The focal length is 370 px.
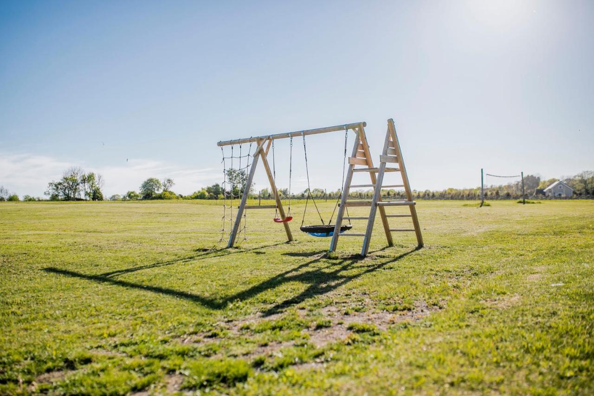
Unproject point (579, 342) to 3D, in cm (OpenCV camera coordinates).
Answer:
(274, 140, 358)

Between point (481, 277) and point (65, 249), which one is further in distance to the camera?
point (65, 249)

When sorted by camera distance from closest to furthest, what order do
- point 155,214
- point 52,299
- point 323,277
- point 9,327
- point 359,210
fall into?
point 9,327 → point 52,299 → point 323,277 → point 155,214 → point 359,210

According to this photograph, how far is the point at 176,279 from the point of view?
7262 mm

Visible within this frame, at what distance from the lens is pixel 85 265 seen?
880 cm

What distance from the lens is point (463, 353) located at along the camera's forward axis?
352 cm

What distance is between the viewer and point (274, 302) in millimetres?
5555

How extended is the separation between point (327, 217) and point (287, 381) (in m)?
22.4

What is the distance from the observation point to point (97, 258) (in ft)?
32.0

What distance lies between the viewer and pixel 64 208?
36.4 metres

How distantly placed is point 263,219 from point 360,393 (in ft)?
73.4

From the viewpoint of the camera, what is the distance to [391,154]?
1045 cm

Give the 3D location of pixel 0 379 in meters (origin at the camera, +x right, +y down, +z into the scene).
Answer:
(-2.71, 1.67, 3.38)

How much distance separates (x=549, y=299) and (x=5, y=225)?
946 inches

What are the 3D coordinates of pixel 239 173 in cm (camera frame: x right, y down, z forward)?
(-201, -85, 1299)

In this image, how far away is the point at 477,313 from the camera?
15.5 feet

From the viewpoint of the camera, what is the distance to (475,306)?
5.02 meters

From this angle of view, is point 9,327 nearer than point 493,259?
Yes

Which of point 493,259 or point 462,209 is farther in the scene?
point 462,209

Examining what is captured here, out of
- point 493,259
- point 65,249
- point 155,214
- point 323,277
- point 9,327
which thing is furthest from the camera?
point 155,214

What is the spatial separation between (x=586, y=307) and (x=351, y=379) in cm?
348

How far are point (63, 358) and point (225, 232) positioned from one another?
1255 cm

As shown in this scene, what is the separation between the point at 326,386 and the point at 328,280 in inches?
158
